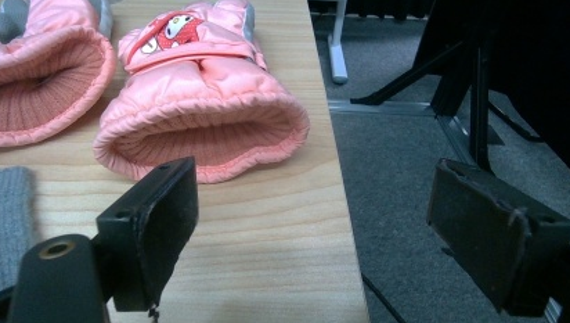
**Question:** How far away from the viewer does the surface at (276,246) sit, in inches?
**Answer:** Maybe 5.4 in.

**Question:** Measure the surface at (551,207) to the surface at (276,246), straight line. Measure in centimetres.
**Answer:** Close to 115.0 cm.

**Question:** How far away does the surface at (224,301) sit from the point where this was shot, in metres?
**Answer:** The camera is 0.119 m from the surface at (224,301).

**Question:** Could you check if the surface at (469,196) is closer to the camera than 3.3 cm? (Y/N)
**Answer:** N.

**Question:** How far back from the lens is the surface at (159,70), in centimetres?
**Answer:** About 14.3 cm from the camera.

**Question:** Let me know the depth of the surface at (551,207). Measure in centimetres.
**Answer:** Depth: 92.8 cm.

